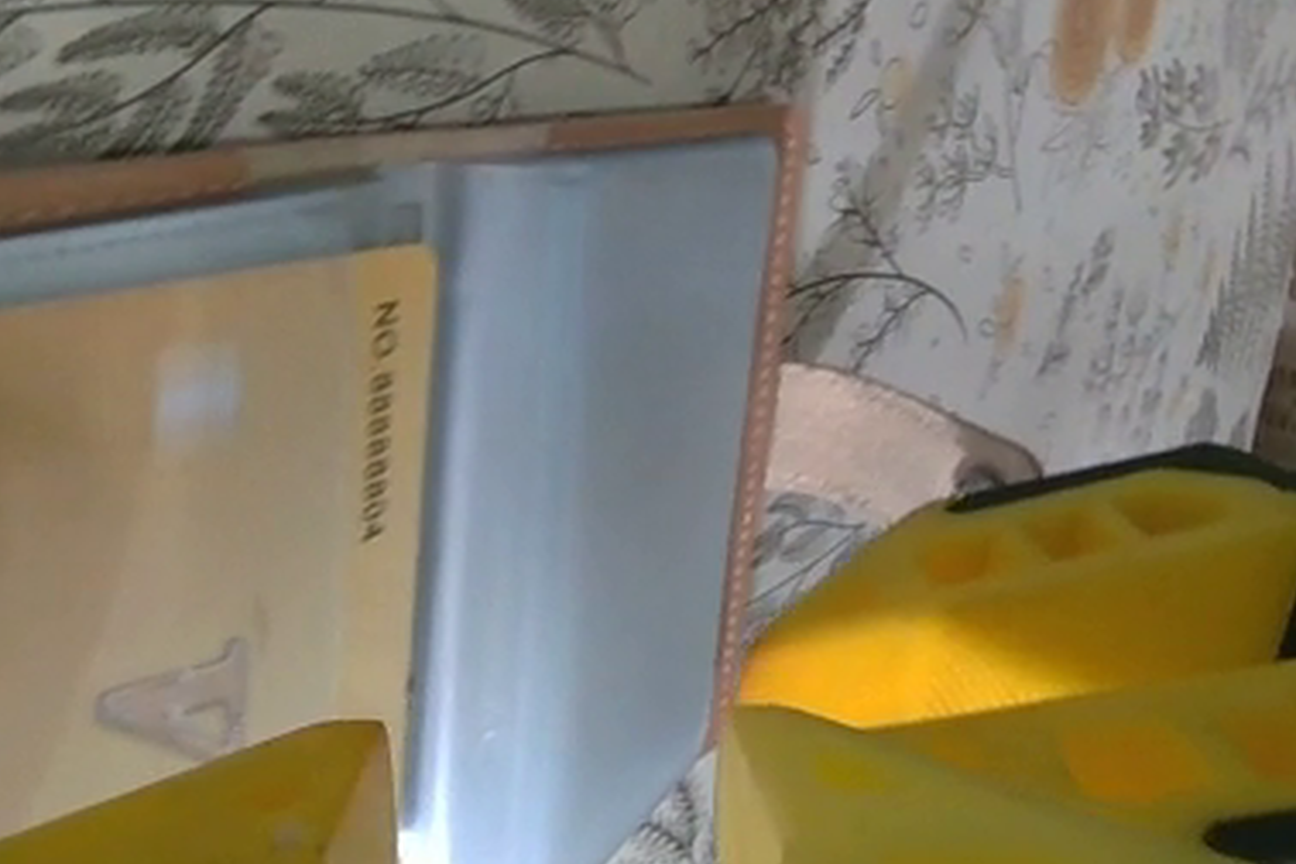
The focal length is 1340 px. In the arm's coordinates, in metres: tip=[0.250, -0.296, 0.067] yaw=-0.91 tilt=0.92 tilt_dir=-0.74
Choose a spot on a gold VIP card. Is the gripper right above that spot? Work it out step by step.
Gold VIP card: pixel (159, 485)
Spot straight below the gripper: (199, 602)
Error right in the picture ≈ -0.002 m
Error up in the picture ≈ 0.013 m
Picture right, in the arm's axes = (cos(yaw), sin(yaw)) = (cos(-0.91), sin(-0.91)) = (0.614, -0.790)
Picture up, in the arm's axes = (-sin(yaw), cos(yaw)) = (0.790, 0.614)
Move = error right × picture right + error up × picture up = -0.002 × (0.614, -0.790) + 0.013 × (0.790, 0.614) = (0.009, 0.010) m
New position = tip + move = (0.250, -0.296) + (0.009, 0.010) = (0.259, -0.286) m
Length of the move = √(0.009² + 0.010²) = 0.013 m
Lined up (within 0.02 m)? 0.013 < 0.02, so yes
